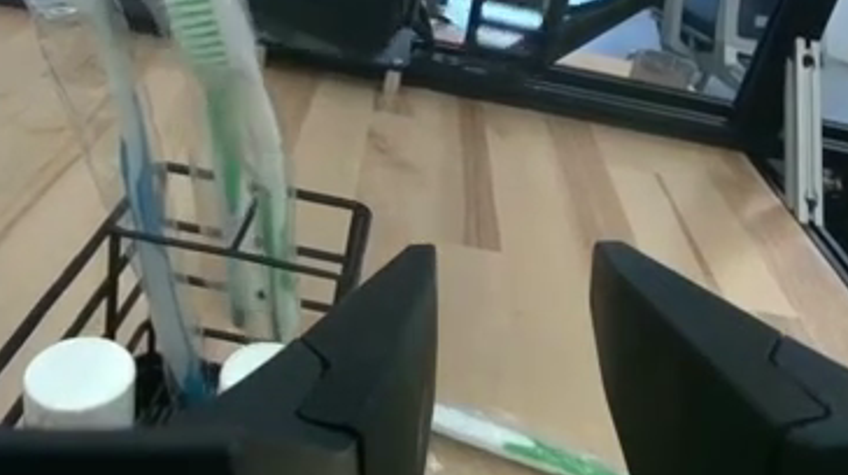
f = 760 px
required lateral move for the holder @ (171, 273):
Left.
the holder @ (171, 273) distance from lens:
227 mm.
